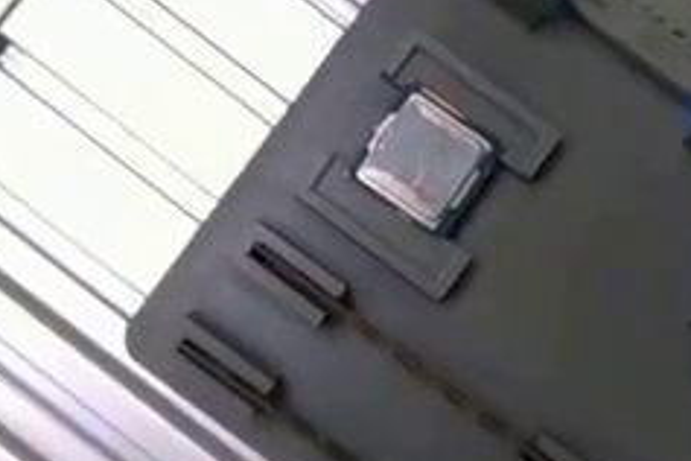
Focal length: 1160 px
How wide does the processor chip measure?
3.6 cm.
